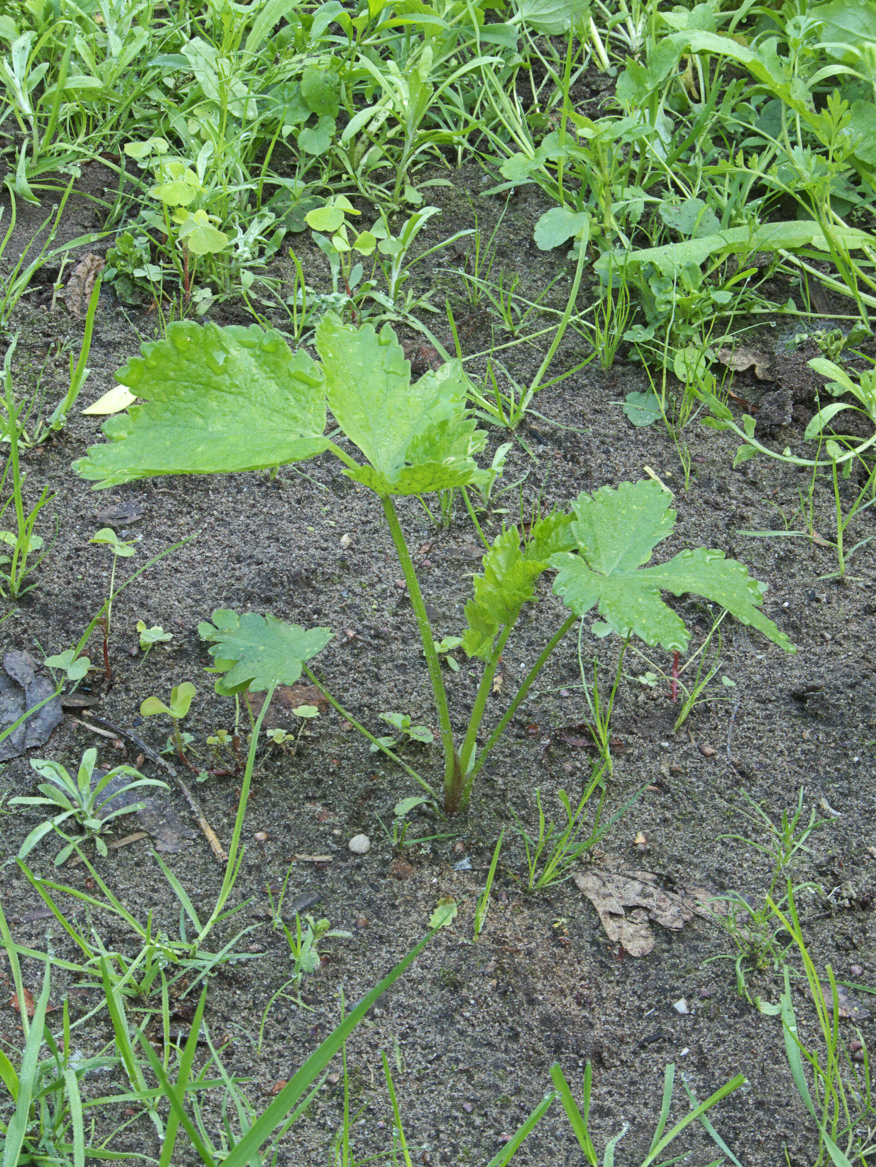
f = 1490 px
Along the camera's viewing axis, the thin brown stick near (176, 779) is 56cm out.
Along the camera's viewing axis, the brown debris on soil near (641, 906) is 54cm out.
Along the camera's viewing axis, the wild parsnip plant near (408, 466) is 49cm out.
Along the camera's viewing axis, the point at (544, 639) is 63cm out.
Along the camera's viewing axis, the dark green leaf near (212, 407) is 50cm out.
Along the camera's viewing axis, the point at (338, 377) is 51cm out.
